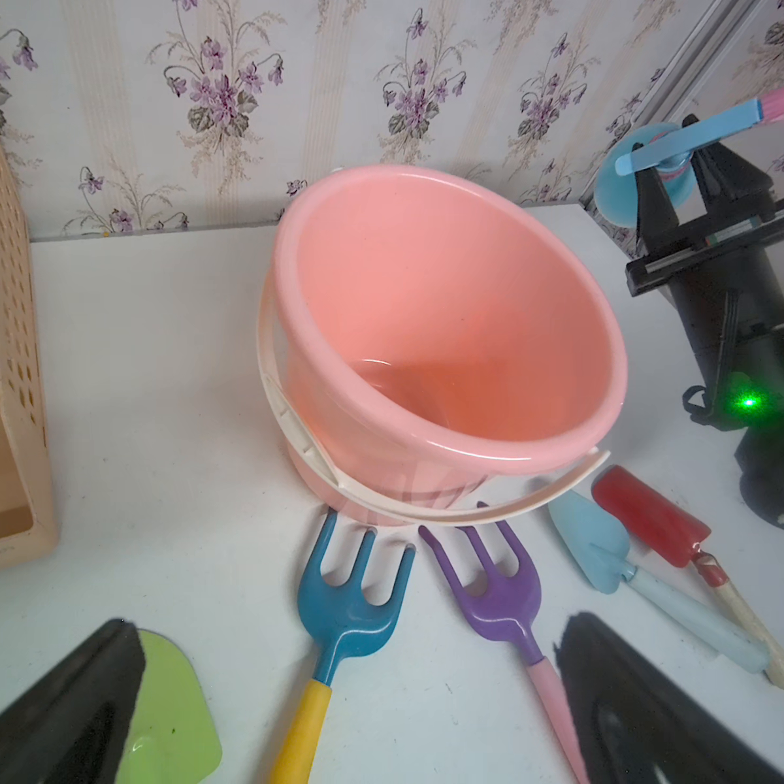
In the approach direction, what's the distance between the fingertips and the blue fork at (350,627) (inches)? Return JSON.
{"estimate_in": 5.2}
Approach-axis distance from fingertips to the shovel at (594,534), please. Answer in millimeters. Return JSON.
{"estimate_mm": 236}
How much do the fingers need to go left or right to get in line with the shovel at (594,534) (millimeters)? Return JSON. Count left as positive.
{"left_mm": -218}
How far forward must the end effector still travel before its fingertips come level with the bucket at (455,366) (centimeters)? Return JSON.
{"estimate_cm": 29.9}
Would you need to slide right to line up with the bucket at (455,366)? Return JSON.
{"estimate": true}
